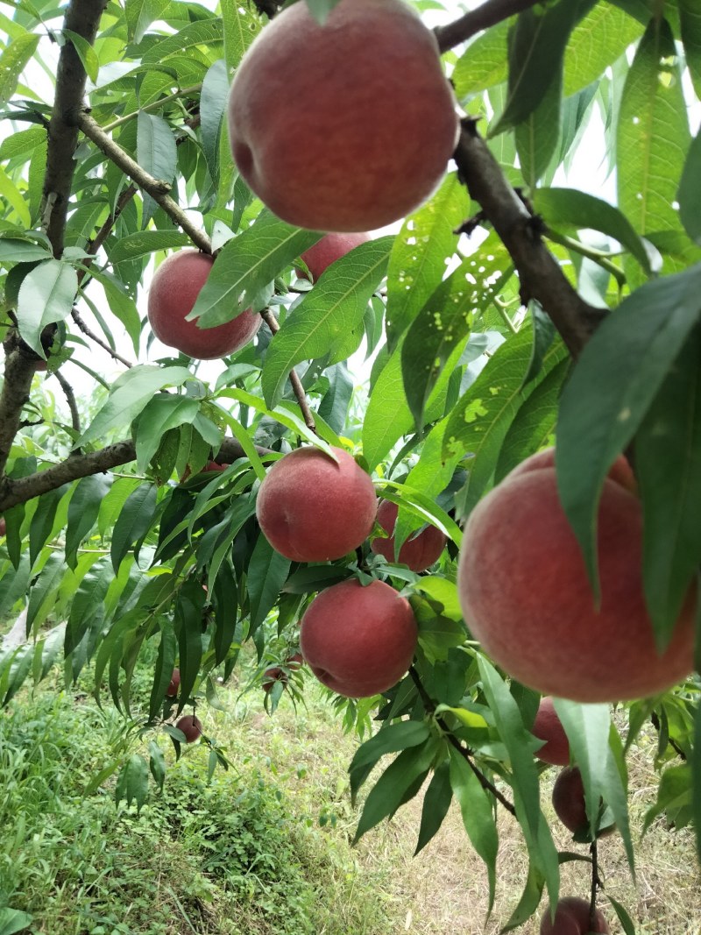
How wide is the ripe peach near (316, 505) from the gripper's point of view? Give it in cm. approximately 8.2cm
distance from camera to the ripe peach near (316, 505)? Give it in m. approximately 0.683m
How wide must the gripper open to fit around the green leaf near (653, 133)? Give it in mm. approximately 31mm
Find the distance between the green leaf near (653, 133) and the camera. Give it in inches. approximately 17.3in
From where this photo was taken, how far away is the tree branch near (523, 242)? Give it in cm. approximately 36.0cm
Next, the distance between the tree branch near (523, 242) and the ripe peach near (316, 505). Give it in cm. approximately 35.2cm
